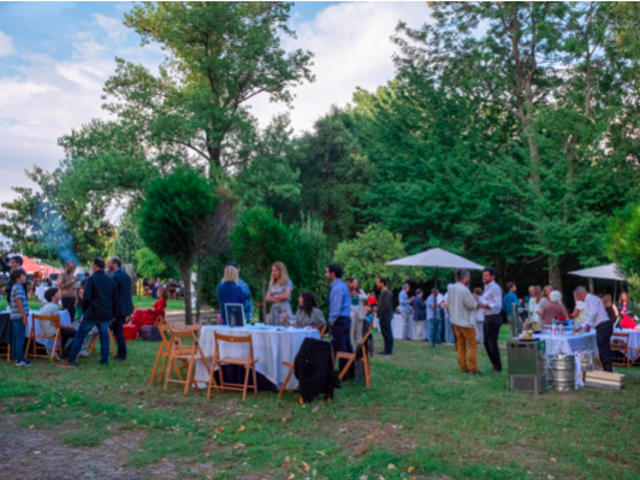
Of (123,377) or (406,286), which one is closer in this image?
(123,377)

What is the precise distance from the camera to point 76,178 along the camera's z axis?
2232 centimetres

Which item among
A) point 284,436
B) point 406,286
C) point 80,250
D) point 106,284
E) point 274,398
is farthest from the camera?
point 80,250

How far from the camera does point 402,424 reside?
5.94 metres

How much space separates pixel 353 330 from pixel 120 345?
429 cm

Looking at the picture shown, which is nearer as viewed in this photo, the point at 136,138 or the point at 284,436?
the point at 284,436

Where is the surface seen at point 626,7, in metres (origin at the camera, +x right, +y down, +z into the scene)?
(11.76, -8.93, 23.17)

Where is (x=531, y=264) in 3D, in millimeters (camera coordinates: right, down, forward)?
(9431, 1076, 26783)

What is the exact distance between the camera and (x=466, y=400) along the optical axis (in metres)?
7.24

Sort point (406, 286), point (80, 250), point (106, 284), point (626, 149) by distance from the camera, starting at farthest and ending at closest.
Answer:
point (80, 250) > point (626, 149) > point (406, 286) > point (106, 284)

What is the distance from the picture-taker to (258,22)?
85.0ft

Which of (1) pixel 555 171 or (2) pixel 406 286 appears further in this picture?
(1) pixel 555 171

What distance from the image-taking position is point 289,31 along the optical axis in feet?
86.2

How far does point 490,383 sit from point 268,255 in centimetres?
798

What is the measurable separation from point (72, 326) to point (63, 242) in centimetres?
2635

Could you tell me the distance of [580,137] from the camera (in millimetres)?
22575

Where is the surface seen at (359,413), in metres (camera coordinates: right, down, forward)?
(0.42, 1.87, 6.38)

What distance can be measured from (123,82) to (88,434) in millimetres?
23755

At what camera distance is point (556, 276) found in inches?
921

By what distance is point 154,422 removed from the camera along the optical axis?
5.61 meters

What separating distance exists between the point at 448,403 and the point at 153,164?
19687mm

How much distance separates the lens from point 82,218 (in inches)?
1283

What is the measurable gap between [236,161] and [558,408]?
20.6 m
